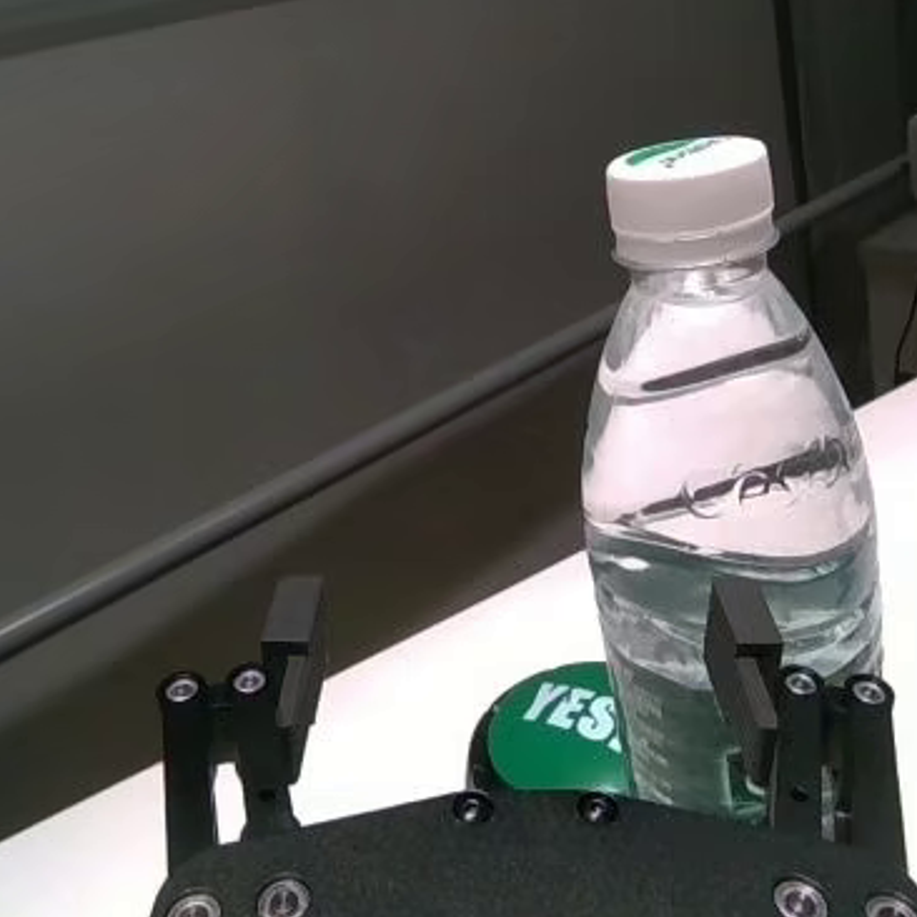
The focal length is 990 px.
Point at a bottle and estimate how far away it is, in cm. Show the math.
Location: (727, 467)
Endpoints: (585, 502), (864, 455)
Size in pixels = √((864 - 585)² + (502 - 455)²) = 283 px
Physical size ≈ 5.7 cm
Distance = focal length × physical size / size in pixels = 990 × 5.7 / 283 = 19.9 cm
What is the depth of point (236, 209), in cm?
81.0
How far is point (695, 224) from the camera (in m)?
0.182
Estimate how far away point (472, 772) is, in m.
0.312
